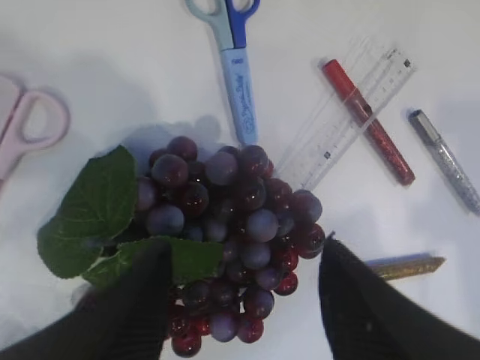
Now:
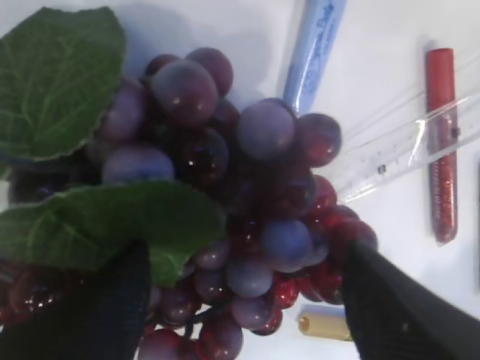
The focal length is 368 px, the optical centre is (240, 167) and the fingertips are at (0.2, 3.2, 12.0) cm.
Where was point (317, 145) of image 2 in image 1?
[253, 163]
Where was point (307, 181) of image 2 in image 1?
[255, 184]
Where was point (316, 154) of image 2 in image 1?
[253, 168]
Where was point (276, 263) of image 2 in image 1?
[260, 237]
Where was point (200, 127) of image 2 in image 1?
[186, 182]
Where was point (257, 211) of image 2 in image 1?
[240, 213]
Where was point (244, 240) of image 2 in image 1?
[242, 233]
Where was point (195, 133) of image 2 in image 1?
[185, 186]
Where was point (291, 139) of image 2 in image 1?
[236, 166]
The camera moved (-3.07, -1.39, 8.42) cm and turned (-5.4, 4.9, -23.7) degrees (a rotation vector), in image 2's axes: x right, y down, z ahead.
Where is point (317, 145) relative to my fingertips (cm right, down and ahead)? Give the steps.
In image 1: (253, 163)
Lens distortion: small
With the camera's turn undone = (253, 163) rotated by (5.4, -4.9, 23.7) degrees = (230, 128)
Disparity in x = 230 - 317 = -87 px
Pixels from centre = 230 - 240 = -10 px
Depth = (focal length * move right - pixels from centre * move ahead) / disparity = (368 * (-3.07) - (-10) * 8.42) / (-87) = (-1129.76 - (-84.2)) / (-87) = -1045.56 / (-87) = 12.0 cm
Right of the camera = (x - centre x) * depth / focal length = (317 - 240) * 12.0 / 368 = 2.5 cm
Down from the camera = (y - centre y) * depth / focal length = (145 - 167) * 12.0 / 368 = -0.7 cm
Offset = (right, down, depth) - fingertips = (2.5, -0.7, 12.0) - (0.2, 3.2, 12.0) = (2.3, -3.9, 0.0) cm
Between the fingers? no
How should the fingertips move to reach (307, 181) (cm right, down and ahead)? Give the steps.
In image 1: (255, 184)
Lens distortion: small
With the camera's turn undone = (255, 184) rotated by (5.4, -4.9, 23.7) degrees = (223, 148)
Disparity in x = 223 - 307 = -84 px
Pixels from centre = 223 - 240 = -17 px
Depth = (focal length * move right - pixels from centre * move ahead) / disparity = (368 * (-3.07) - (-17) * 8.42) / (-84) = (-1129.76 - (-143.14)) / (-84) = -986.62 / (-84) = 11.7 cm
Right of the camera = (x - centre x) * depth / focal length = (307 - 240) * 11.7 / 368 = 2.1 cm
Down from the camera = (y - centre y) * depth / focal length = (181 - 167) * 11.7 / 368 = 0.4 cm
Offset = (right, down, depth) - fingertips = (2.1, 0.4, 11.7) - (0.2, 3.2, 12.0) = (1.9, -2.8, -0.3) cm
Between the fingers? no
